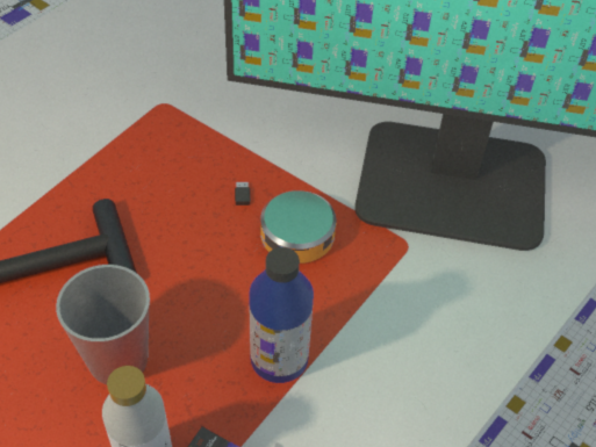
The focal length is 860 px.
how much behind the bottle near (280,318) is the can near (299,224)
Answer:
about 17.8 centimeters
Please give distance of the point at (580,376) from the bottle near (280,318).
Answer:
about 117.7 centimeters
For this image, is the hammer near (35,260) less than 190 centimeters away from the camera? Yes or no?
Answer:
yes
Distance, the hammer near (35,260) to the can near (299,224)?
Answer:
about 29.0 centimeters
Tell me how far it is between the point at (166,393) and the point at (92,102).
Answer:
about 44.0 centimeters
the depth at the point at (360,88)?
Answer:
about 94.8 centimeters
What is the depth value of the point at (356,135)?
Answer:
about 109.2 centimeters
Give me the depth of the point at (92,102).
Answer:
about 111.4 centimeters
